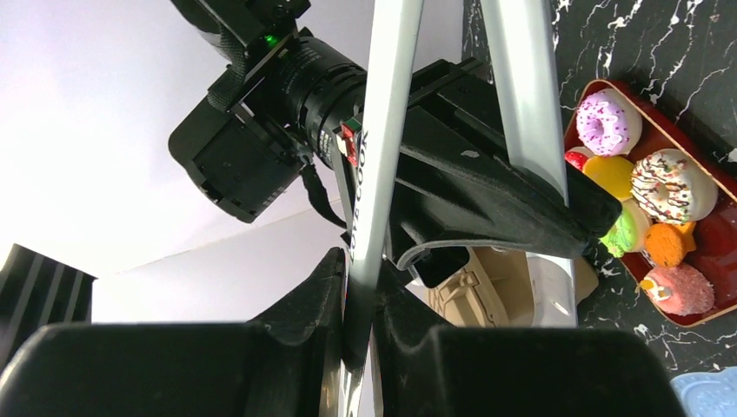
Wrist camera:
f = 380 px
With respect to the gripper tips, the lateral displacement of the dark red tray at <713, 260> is 32.5 cm to the right.
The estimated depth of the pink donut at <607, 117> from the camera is 36.6 cm.
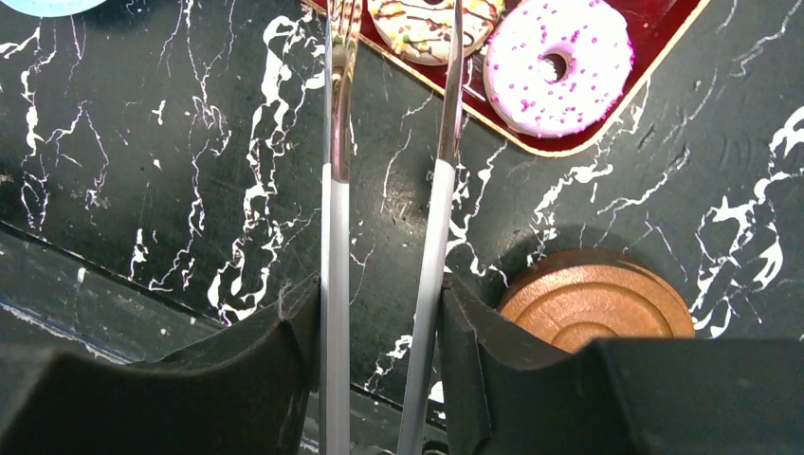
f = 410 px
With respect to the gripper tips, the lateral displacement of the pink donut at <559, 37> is 8.3 cm to the right.
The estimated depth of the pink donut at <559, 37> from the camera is 19.1 cm.
